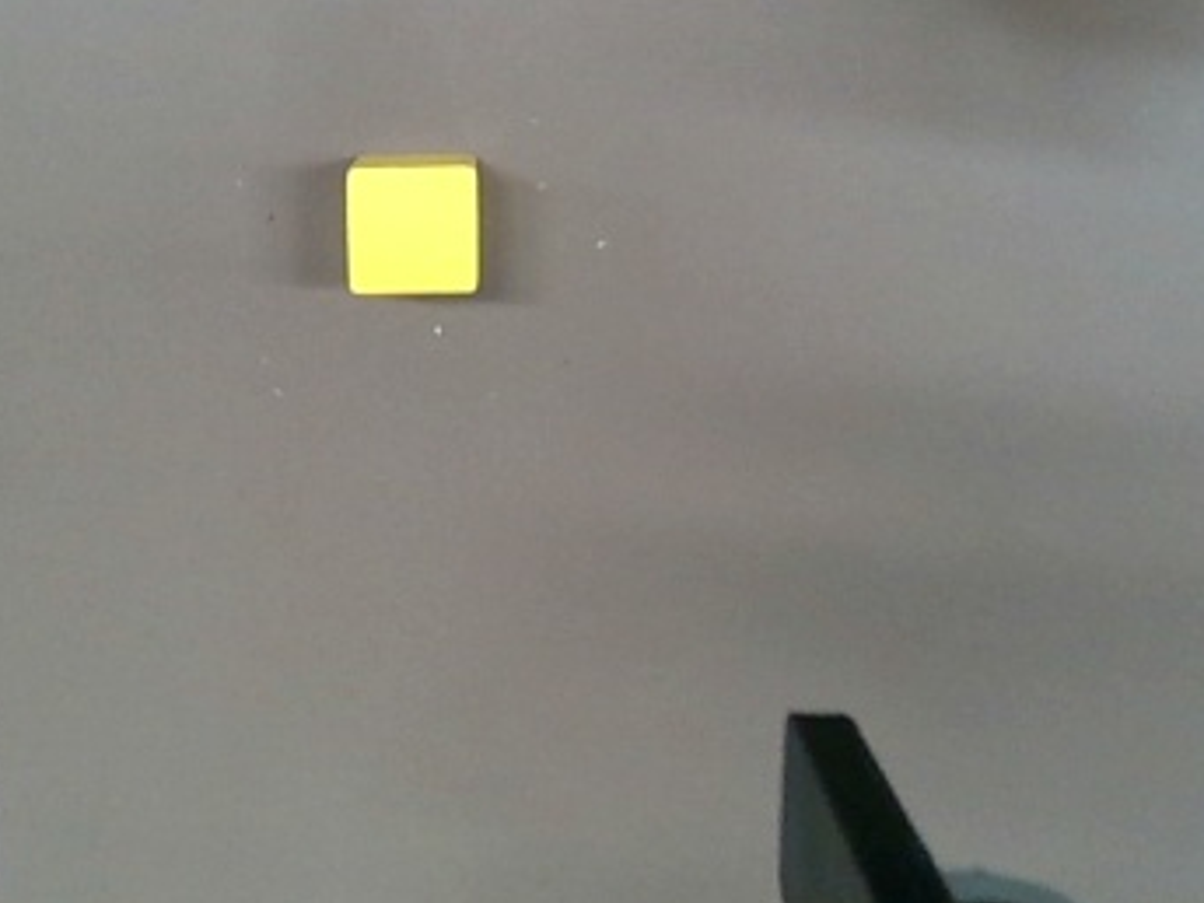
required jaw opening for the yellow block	50mm
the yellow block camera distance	522mm
